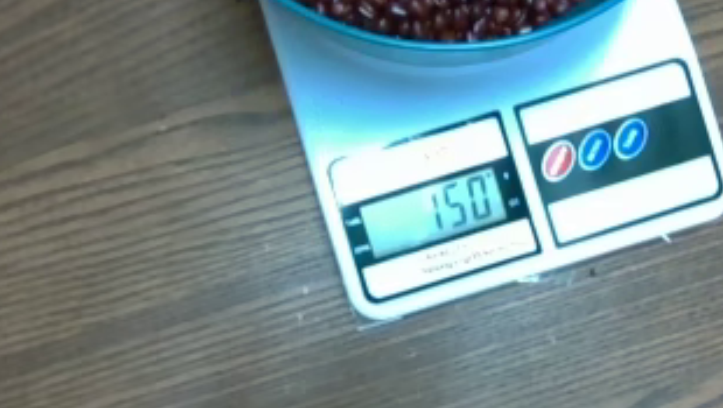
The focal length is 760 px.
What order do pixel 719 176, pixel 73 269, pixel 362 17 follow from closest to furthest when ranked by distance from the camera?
pixel 362 17 < pixel 719 176 < pixel 73 269

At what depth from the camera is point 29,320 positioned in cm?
29.9

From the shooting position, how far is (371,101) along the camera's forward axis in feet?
0.94

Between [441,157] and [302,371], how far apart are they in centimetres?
9.8

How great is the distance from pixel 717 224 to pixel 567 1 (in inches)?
4.40

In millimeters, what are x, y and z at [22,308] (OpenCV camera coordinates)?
(-133, 41, 300)

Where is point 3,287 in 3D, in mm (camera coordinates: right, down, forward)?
(-141, 33, 302)

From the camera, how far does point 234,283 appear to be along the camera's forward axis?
0.30 metres

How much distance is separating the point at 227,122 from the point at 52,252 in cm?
8.6

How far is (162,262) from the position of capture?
301 millimetres

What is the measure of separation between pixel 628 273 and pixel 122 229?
0.20m

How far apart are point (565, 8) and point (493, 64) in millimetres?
38

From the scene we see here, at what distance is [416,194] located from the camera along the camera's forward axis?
28.3 cm

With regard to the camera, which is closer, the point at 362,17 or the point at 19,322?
the point at 362,17

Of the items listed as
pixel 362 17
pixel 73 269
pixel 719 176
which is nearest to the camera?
pixel 362 17

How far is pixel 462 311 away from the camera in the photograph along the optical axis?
29.3 cm

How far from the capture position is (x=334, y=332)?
294mm

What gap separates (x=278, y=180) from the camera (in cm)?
30.4

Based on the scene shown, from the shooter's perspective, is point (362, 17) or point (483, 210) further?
point (483, 210)

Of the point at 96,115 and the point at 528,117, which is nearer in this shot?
the point at 528,117

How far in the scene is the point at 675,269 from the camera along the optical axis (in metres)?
0.29

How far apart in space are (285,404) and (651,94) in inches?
7.17

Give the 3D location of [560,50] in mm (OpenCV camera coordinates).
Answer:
(75, -58, 284)
